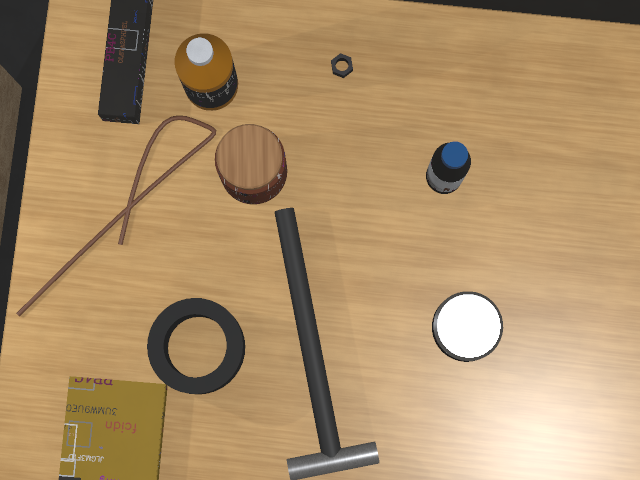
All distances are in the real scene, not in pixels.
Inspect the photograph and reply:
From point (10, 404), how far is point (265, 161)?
17.30 inches

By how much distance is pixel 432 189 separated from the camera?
1.665m

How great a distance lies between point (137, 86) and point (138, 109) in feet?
0.102

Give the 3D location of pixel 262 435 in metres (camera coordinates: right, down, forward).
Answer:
(-0.071, 0.240, 1.628)

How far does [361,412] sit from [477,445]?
14.8cm

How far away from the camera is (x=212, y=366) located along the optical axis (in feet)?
5.377

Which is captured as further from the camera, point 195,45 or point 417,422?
point 417,422

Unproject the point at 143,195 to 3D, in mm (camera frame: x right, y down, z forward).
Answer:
(-221, -56, 1661)

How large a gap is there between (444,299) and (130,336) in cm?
39.3

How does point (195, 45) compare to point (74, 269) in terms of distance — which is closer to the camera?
point (195, 45)

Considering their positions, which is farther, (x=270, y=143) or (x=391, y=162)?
(x=391, y=162)

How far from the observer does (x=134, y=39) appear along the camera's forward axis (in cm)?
165.2

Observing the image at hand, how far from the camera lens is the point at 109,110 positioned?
5.382 ft

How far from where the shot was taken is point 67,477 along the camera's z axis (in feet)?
5.256

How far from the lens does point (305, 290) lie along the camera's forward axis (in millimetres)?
1627

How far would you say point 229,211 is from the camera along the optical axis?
1.664m

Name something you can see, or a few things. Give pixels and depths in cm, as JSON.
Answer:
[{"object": "jar", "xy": [251, 164], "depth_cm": 156.3}, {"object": "hammer", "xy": [314, 368], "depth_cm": 161.3}]

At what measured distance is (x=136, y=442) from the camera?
1.607 m
